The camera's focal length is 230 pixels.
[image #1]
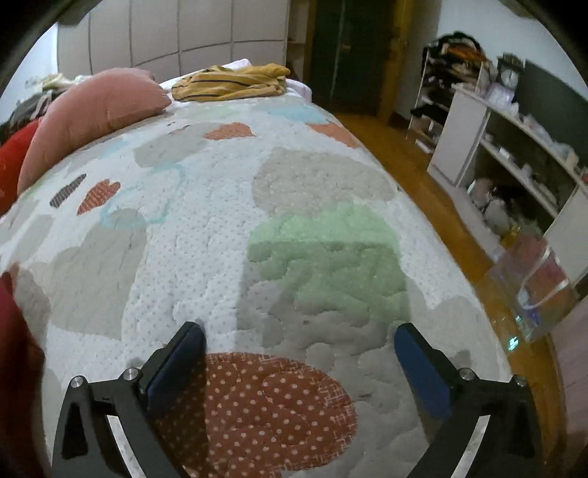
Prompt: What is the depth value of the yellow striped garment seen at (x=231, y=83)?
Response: 0.371m

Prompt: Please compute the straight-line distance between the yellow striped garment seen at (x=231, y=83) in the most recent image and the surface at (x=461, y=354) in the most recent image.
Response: 0.573m

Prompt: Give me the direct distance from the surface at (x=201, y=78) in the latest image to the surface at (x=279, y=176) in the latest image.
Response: 0.440m

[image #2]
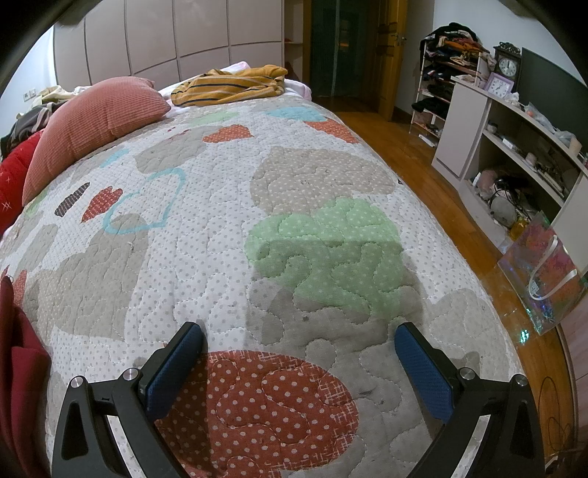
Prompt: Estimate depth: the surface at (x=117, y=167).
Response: 0.228m

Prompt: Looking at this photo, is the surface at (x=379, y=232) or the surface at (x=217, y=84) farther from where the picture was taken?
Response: the surface at (x=217, y=84)

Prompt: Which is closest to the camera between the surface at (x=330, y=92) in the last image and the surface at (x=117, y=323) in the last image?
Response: the surface at (x=117, y=323) in the last image

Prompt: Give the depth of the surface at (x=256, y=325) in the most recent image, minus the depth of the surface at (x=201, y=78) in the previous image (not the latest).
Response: -0.256m

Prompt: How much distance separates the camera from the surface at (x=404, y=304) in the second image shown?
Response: 0.110m

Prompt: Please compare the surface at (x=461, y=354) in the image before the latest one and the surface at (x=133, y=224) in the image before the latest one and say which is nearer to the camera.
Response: the surface at (x=461, y=354) in the image before the latest one

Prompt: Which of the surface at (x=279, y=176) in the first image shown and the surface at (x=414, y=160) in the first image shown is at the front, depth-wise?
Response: the surface at (x=279, y=176) in the first image shown

